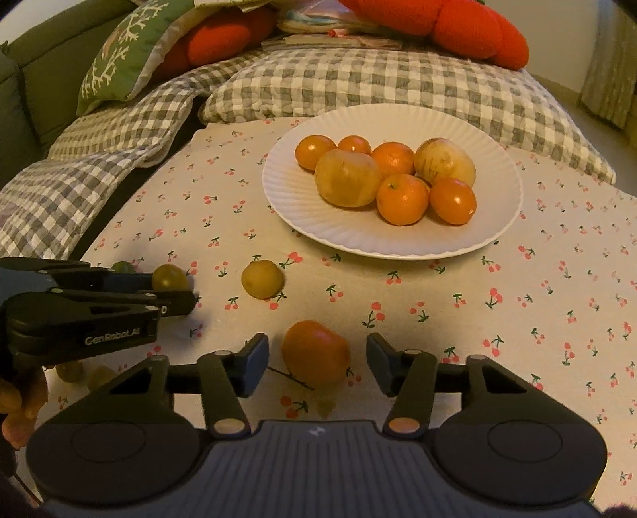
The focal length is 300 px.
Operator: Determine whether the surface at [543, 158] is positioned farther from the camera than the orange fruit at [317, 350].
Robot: yes
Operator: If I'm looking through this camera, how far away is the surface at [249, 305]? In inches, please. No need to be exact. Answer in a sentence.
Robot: It's about 8 inches away.
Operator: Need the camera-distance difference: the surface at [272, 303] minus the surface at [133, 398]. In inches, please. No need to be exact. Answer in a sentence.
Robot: I'd say 6 inches.
